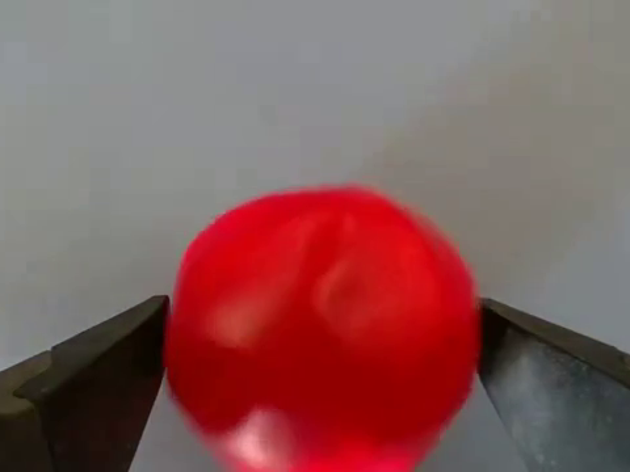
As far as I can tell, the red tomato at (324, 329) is 0.082 m from the camera.
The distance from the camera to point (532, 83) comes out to 0.158 m.
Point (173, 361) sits 0.088 m from the camera.
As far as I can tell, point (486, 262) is 0.143 m from the camera.
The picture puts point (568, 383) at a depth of 0.076 m.
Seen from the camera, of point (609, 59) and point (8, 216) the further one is point (609, 59).
